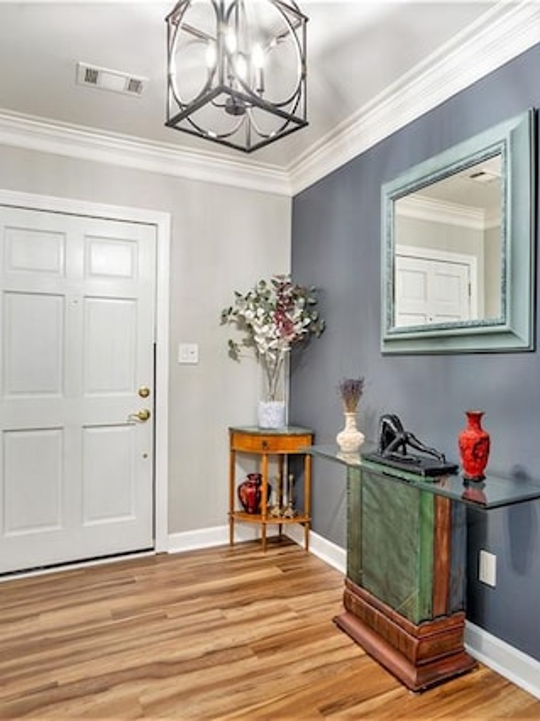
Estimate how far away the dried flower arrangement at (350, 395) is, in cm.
256.2
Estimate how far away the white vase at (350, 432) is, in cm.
252.3
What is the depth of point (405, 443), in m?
2.180
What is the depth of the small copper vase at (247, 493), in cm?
346.5
